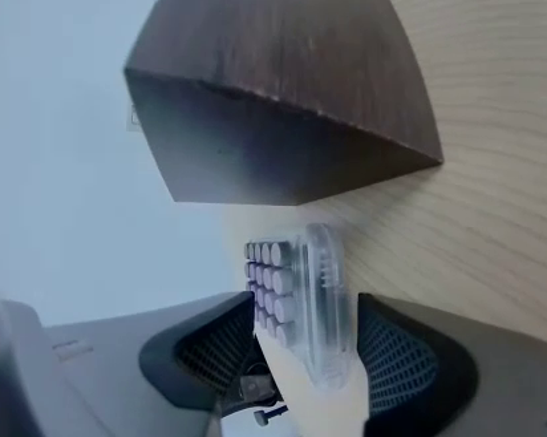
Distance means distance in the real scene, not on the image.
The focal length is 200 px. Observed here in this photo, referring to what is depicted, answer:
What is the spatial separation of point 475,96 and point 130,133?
2.911 ft

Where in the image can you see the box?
(282, 77)

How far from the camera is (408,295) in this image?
0.304 feet

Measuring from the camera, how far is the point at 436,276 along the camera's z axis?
79mm

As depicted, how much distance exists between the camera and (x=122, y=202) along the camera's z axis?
0.718 meters

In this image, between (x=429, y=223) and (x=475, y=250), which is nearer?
(x=475, y=250)

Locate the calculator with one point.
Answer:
[300,290]

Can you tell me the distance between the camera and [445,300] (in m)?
0.073

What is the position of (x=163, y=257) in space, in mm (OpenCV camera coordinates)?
(-464, 166, 817)

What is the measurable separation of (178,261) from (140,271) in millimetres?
181

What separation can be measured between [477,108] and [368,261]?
10.5 cm

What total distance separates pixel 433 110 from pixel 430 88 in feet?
0.044

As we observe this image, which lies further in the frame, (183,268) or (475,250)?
(183,268)

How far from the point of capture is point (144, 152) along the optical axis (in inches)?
27.06

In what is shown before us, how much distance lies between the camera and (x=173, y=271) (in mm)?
844

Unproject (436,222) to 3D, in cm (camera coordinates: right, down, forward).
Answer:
(7.9, 0.4, 7.9)

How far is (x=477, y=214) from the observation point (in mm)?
60

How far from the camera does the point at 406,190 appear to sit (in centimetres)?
9.2
